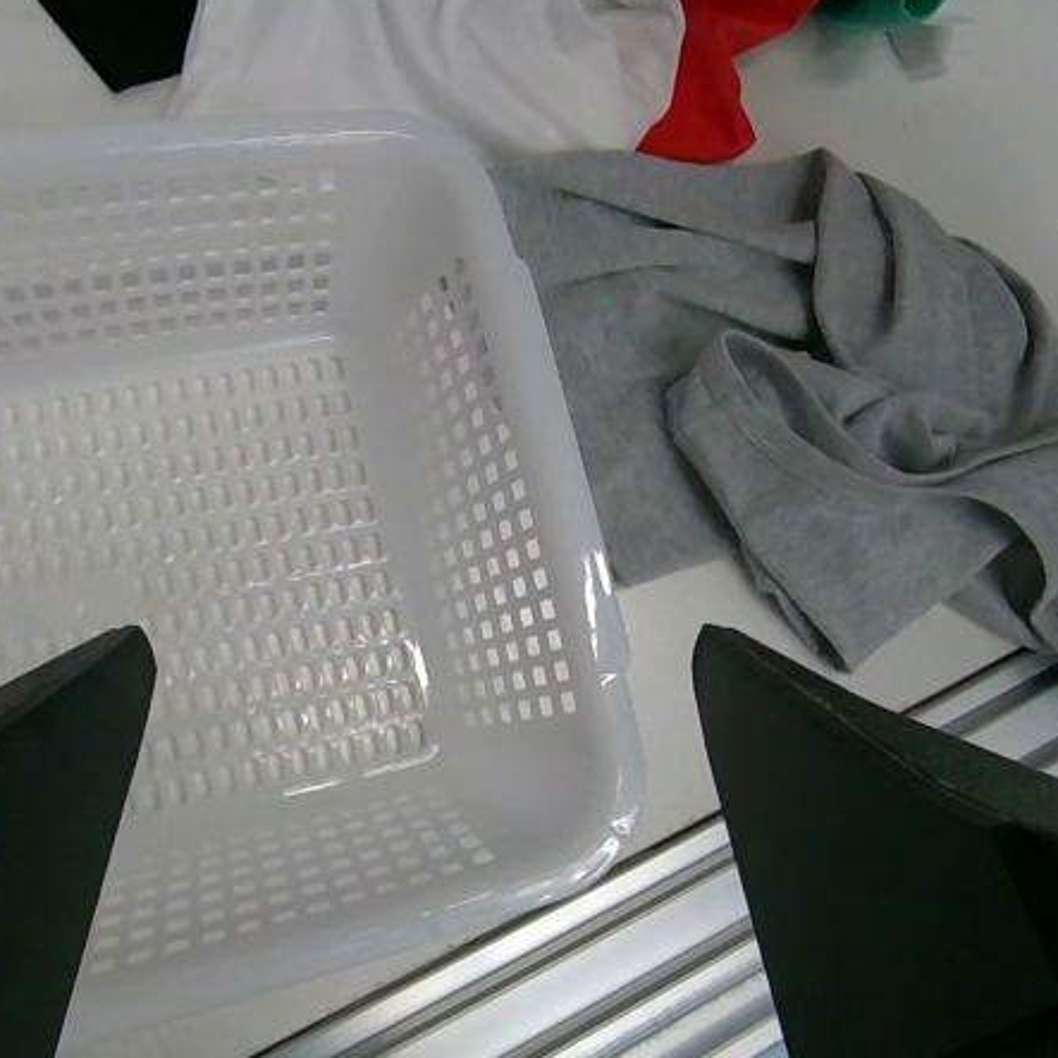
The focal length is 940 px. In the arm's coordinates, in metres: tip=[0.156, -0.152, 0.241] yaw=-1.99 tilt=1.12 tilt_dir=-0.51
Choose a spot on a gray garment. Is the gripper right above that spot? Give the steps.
Gray garment: at (820, 390)
Where the gripper would land: (332, 711)
Offset right in the picture ≈ 0.208 m
Offset up in the picture ≈ 0.136 m
Picture right, in the arm's axes = (cos(yaw), sin(yaw)) = (cos(-1.99), sin(-1.99)) = (-0.407, -0.913)
Picture up, in the arm's axes = (-sin(yaw), cos(yaw)) = (0.913, -0.407)
Move = offset right · picture right + offset up · picture up = 0.208 · (-0.407, -0.913) + 0.136 · (0.913, -0.407) = (0.040, -0.245) m
Goal = tip + move = (0.156, -0.152) + (0.040, -0.245) = (0.196, -0.397) m
Distance to move = √(0.040² + (-0.245)²) = 0.248 m
Lined up (within 0.02 m)? 0.248 ≥ 0.02, so no
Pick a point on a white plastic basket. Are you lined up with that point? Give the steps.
White plastic basket: at (211, 385)
Where the gripper would land: (332, 711)
Offset right in the picture ≈ -0.053 m
Offset up in the picture ≈ 0.133 m
Picture right, in the arm's axes = (cos(yaw), sin(yaw)) = (cos(-1.99), sin(-1.99)) = (-0.407, -0.913)
Picture up, in the arm's axes = (-sin(yaw), cos(yaw)) = (0.913, -0.407)
Move = offset right · picture right + offset up · picture up = -0.053 · (-0.407, -0.913) + 0.133 · (0.913, -0.407) = (0.143, -0.006) m
Goal = tip + move = (0.156, -0.152) + (0.143, -0.006) = (0.299, -0.158) m
Distance to move = √(0.143² + (-0.006)²) = 0.143 m
Lined up (within 0.02 m)? 0.143 ≥ 0.02, so no
